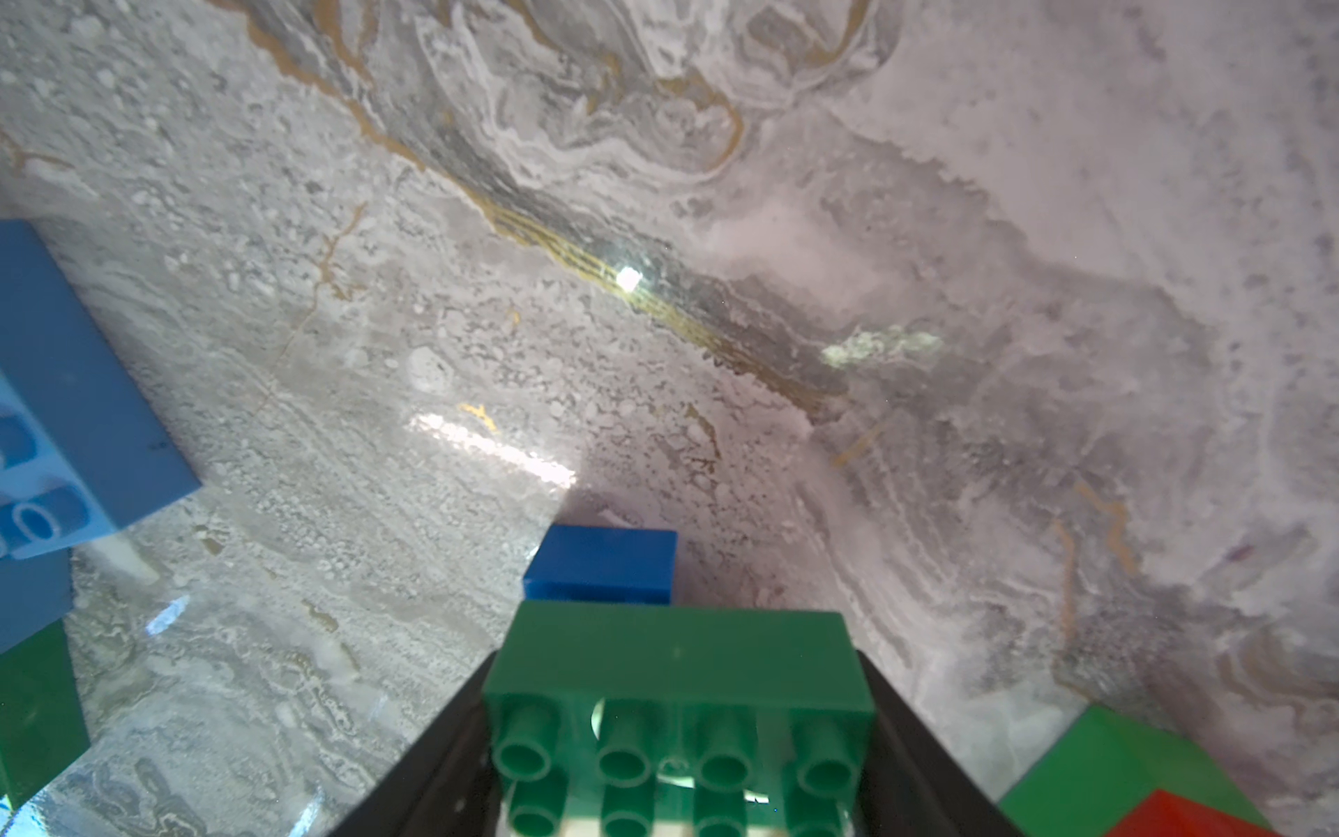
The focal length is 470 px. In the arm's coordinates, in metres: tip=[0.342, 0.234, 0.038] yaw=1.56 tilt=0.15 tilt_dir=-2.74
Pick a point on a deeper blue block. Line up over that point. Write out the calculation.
Deeper blue block: at (593, 565)
Where the gripper would land: (673, 678)
Gap right in the picture ~ -0.019 m
Gap up in the picture ~ 0.015 m
Picture right, in the arm's axes = (cos(yaw), sin(yaw)) = (cos(1.56), sin(1.56)) = (0.011, 1.000)
Picture up, in the arm's axes = (-sin(yaw), cos(yaw)) = (-1.000, 0.011)
Move = gap right * picture right + gap up * picture up = -0.019 * (0.011, 1.000) + 0.015 * (-1.000, 0.011) = (-0.015, -0.019) m
Goal = tip + move = (0.342, 0.234) + (-0.015, -0.019) = (0.327, 0.215) m
Distance to move = sqrt((-0.015)**2 + (-0.019)**2) = 0.024 m
Lined up to begin with (within 0.02 m)? 0.024 >= 0.02, so no
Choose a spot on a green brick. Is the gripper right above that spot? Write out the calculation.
Green brick: at (727, 702)
Where the gripper would land: (673, 678)
Gap right in the picture ~ 0.009 m
Gap up in the picture ~ 0.016 m, ignoring height (the point only appears below the landing spot because of the viewpoint)
Picture right, in the arm's axes = (cos(yaw), sin(yaw)) = (cos(1.56), sin(1.56)) = (0.011, 1.000)
Picture up, in the arm's axes = (-sin(yaw), cos(yaw)) = (-1.000, 0.011)
Move = gap right * picture right + gap up * picture up = 0.009 * (0.011, 1.000) + 0.016 * (-1.000, 0.011) = (-0.016, 0.009) m
Goal = tip + move = (0.342, 0.234) + (-0.016, 0.009) = (0.326, 0.243) m
Distance to move = sqrt((-0.016)**2 + 0.009**2) = 0.018 m
Lined up (within 0.02 m)? 0.018 < 0.02, so yes
